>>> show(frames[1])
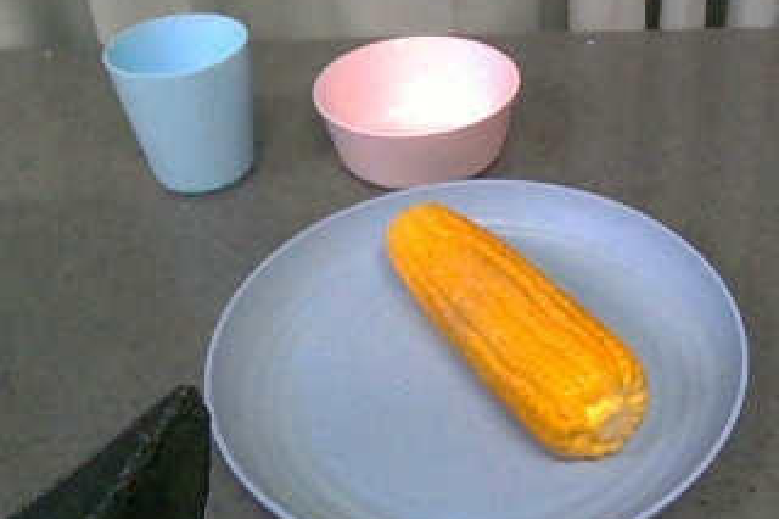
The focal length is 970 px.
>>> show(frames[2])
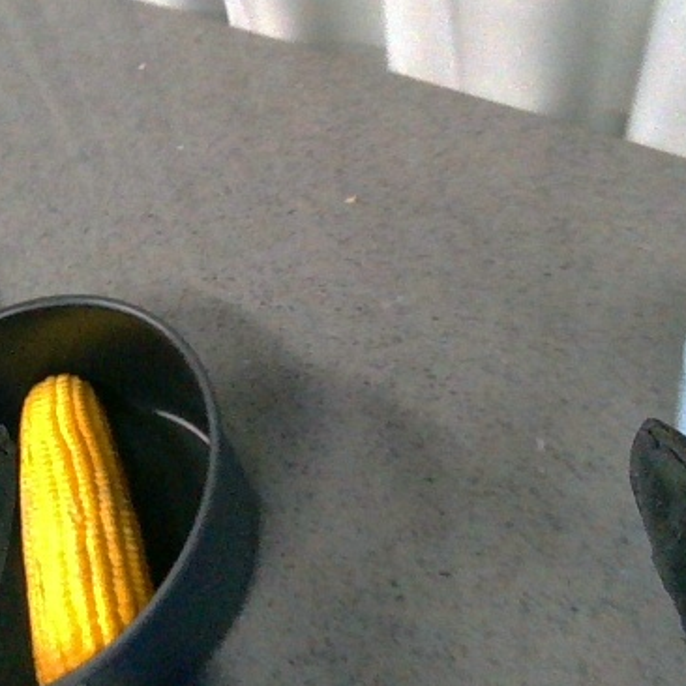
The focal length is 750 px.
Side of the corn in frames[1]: right.
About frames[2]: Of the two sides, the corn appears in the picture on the left.
